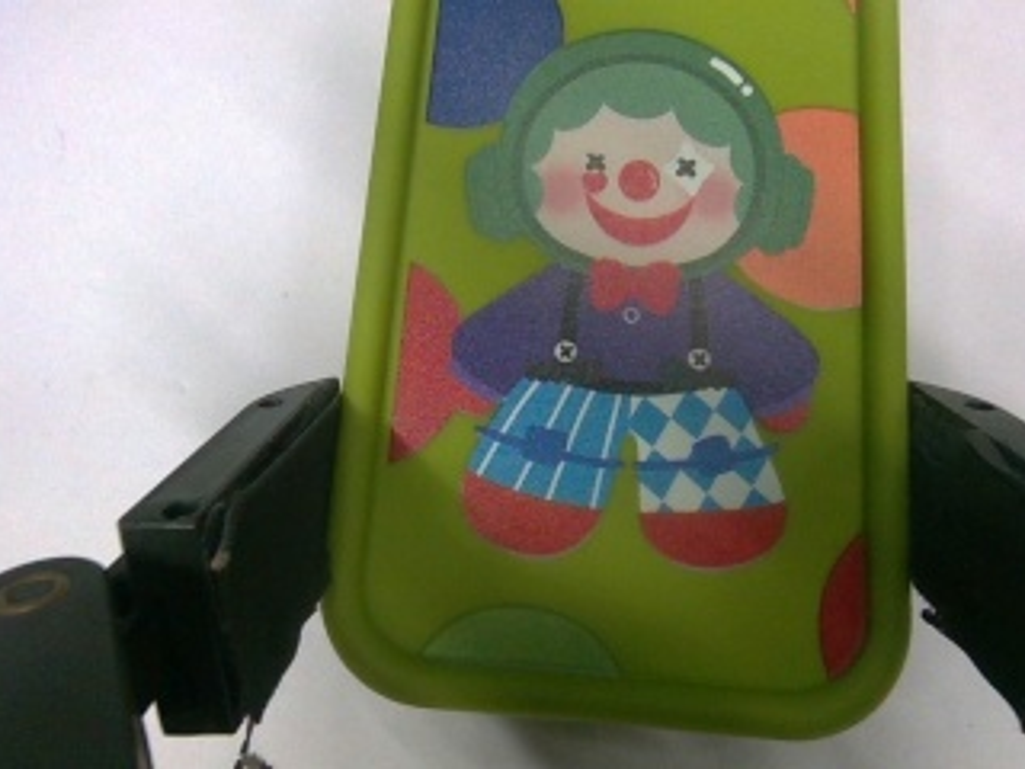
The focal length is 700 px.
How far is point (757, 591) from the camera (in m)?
0.08
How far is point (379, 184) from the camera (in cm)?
8.9
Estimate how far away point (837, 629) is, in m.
0.08
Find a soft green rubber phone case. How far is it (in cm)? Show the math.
Location: (619, 504)
Edges: (350, 368), (901, 368)
Size in the image = 901 - 350 = 551 px
Physical size ≈ 6.6 cm
Distance from the camera = focal length · physical size / size in the image = 700 · 6.6 / 551 = 8.4 cm
